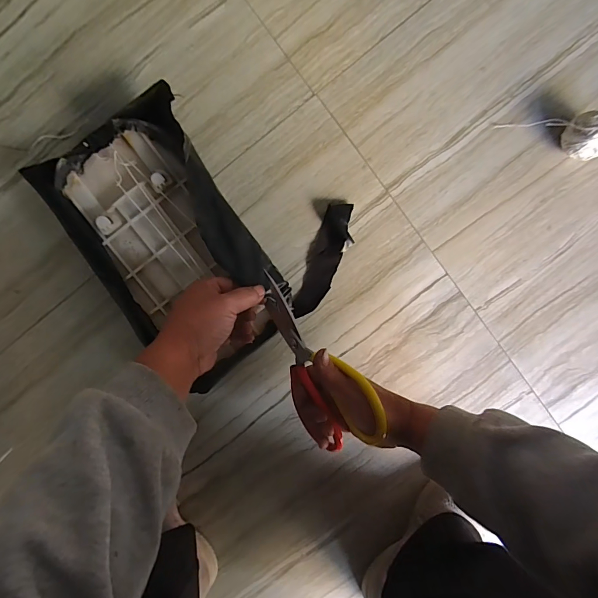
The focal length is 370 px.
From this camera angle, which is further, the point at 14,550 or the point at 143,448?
the point at 143,448

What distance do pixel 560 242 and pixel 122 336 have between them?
22.15 inches

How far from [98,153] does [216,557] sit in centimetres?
53.0

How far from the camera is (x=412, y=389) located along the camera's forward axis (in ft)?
1.567

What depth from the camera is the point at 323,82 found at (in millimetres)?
432

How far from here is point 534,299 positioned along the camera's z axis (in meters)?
0.472

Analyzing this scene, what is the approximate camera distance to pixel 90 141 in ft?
1.309

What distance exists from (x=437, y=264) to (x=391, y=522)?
35.0cm

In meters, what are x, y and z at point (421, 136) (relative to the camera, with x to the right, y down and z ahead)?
(0.148, -0.195, 0.444)

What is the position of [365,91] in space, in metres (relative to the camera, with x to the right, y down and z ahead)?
(0.079, -0.244, 0.434)

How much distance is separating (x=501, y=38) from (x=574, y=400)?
1.506 ft

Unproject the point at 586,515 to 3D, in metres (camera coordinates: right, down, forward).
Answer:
(0.189, 0.143, 0.244)

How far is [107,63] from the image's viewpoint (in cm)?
42.4

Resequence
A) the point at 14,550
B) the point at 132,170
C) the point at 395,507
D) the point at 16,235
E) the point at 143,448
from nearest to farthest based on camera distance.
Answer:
the point at 14,550 < the point at 143,448 < the point at 132,170 < the point at 16,235 < the point at 395,507

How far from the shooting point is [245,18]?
1.381ft

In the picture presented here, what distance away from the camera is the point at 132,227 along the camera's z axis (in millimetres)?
411

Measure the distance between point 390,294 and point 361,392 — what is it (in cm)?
17.5

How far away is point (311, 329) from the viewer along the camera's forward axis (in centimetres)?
46.4

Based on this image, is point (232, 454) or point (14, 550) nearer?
point (14, 550)

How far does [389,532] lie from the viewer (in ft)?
1.644

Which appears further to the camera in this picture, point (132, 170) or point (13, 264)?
point (13, 264)

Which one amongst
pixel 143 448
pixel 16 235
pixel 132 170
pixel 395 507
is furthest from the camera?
pixel 395 507

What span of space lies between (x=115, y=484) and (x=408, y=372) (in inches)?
13.88
